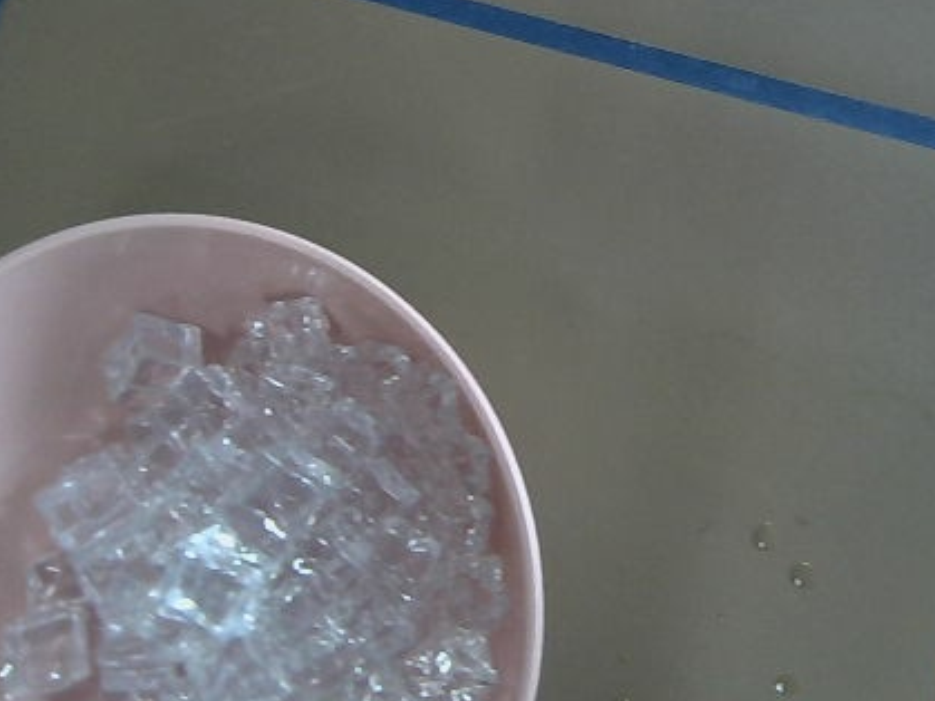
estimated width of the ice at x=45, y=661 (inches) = 1.1
